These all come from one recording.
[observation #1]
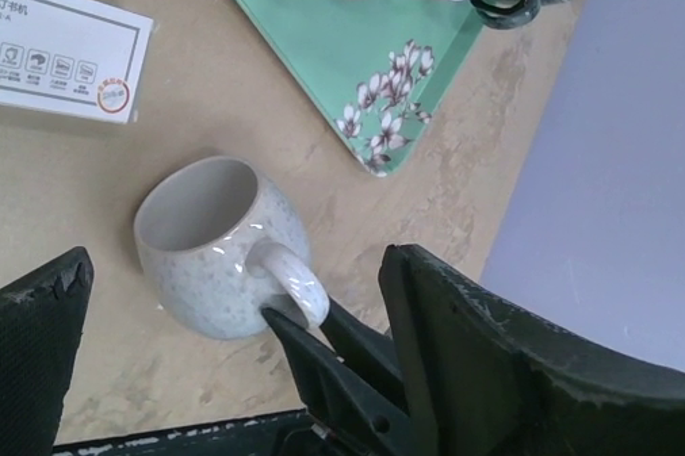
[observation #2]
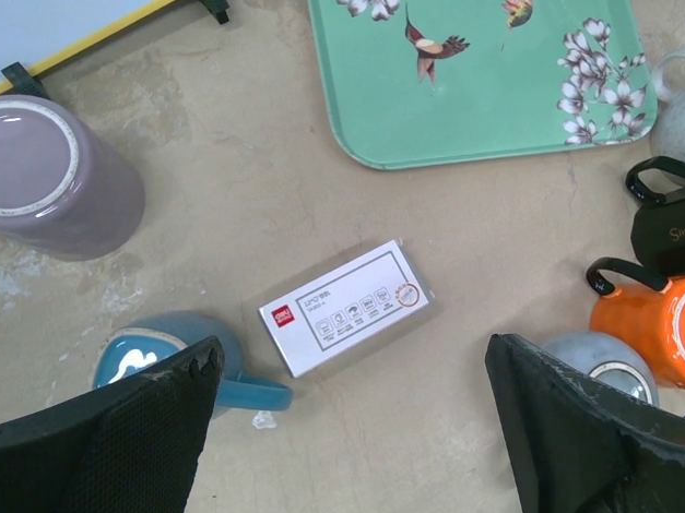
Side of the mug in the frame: left.
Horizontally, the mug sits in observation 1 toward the left.
